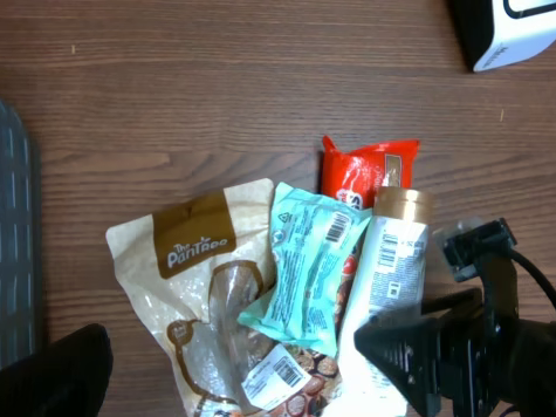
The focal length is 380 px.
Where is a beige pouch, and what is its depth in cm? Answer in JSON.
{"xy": [191, 251], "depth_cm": 31.8}
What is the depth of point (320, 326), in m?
0.303
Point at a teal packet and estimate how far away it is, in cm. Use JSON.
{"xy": [318, 226], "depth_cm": 31.3}
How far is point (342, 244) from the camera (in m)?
0.312
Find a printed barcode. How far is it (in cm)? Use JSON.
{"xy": [285, 368], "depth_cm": 30.9}
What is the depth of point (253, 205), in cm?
33.6
